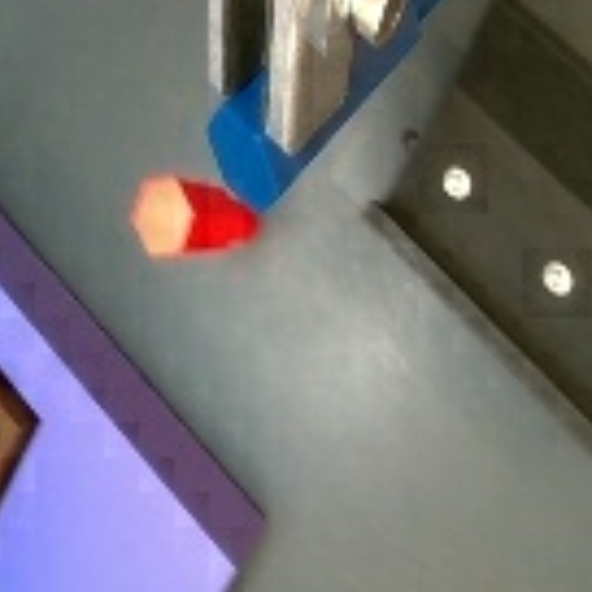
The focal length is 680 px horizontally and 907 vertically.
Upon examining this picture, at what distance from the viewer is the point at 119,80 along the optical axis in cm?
34.6

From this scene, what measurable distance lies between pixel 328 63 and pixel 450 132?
17.8cm

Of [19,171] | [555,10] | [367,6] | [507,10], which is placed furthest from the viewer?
[19,171]

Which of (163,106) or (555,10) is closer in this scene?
(555,10)

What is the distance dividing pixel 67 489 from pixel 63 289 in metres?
0.08

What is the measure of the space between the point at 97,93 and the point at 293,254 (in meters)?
0.12

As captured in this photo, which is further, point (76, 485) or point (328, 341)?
point (328, 341)

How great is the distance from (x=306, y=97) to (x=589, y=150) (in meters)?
0.18

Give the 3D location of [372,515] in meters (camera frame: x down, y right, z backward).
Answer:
(0.076, 0.035, -0.329)

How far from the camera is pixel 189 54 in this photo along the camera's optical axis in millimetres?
337

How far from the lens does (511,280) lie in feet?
1.00

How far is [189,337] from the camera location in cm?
34.4

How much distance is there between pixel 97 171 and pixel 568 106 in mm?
225

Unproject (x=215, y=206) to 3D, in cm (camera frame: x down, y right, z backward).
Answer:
(-2.6, -3.1, -26.2)

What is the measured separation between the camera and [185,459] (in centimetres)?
32.0

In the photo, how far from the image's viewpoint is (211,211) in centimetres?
25.6

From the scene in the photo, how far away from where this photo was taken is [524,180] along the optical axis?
0.984ft

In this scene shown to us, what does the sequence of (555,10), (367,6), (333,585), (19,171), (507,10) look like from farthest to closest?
(19,171), (333,585), (555,10), (507,10), (367,6)

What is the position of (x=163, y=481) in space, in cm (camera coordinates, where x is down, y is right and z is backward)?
(5.9, -5.7, -29.5)

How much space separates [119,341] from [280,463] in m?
0.10

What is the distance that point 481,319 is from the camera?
266mm

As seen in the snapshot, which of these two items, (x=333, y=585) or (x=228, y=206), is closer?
(x=228, y=206)

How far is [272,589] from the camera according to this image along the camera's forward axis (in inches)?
13.45
